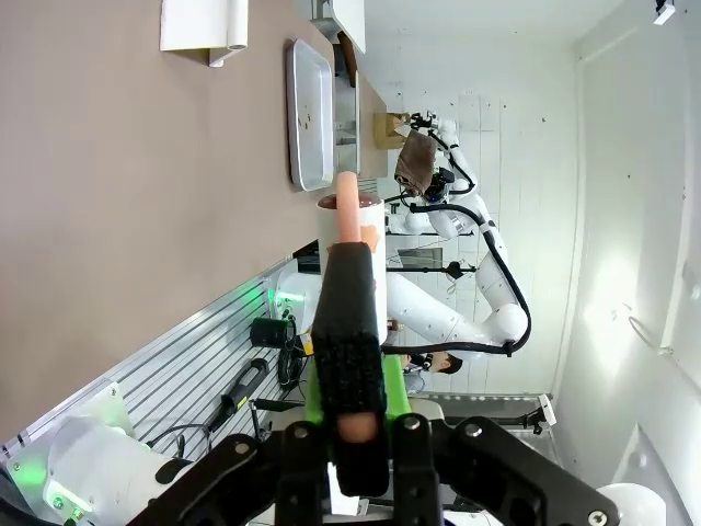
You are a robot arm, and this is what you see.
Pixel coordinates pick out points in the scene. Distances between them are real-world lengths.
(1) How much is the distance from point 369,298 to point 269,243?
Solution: ~67.3 cm
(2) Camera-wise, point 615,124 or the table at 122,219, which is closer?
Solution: The table at 122,219
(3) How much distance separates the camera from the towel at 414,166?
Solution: ~96.9 cm
